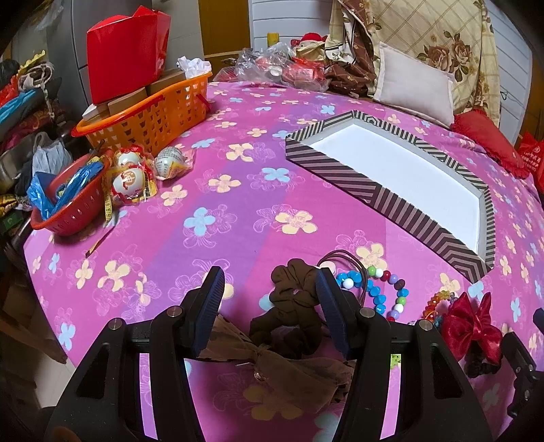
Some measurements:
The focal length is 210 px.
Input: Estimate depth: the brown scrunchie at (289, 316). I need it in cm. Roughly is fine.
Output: ~15 centimeters
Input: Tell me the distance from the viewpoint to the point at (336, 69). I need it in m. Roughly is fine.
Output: ~0.69 meters
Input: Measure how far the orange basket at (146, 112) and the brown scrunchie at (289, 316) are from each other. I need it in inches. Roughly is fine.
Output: ~15 inches
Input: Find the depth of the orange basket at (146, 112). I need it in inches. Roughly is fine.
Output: ~11 inches
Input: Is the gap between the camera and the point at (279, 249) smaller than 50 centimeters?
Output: yep
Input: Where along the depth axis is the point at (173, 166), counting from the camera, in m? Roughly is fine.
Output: ~0.27 meters
